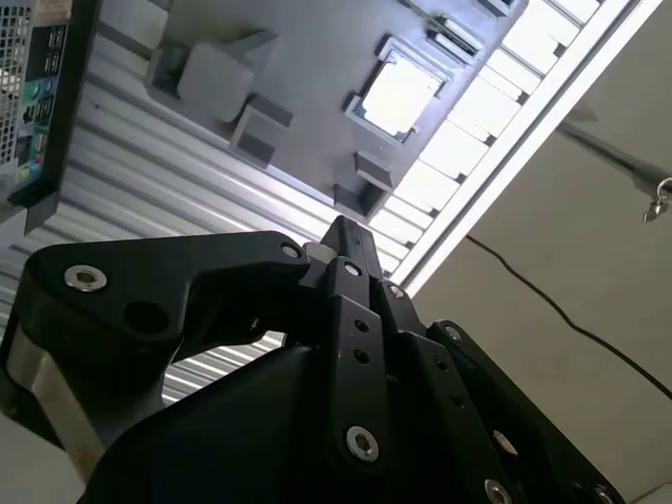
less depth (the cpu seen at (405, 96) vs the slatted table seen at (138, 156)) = the cpu
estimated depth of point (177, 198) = 14.9 inches
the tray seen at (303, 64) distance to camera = 12.3 inches
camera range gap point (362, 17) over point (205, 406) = 9.2 inches
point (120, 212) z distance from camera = 15.2 inches
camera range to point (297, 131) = 13.4 inches
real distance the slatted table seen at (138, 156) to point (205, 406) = 13.7 inches
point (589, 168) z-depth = 47.1 inches
